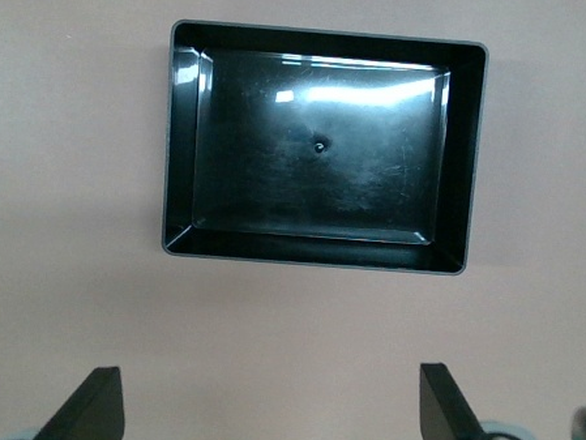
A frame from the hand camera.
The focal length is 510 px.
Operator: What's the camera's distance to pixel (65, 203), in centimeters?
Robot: About 63.0 centimeters
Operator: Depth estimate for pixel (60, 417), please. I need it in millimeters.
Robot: About 123 millimeters
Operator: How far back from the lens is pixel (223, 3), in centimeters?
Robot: About 58.5 centimeters
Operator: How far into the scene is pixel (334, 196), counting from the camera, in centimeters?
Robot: About 61.9 centimeters
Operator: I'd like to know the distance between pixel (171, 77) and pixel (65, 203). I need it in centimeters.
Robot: About 23.6 centimeters
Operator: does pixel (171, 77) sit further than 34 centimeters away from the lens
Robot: Yes
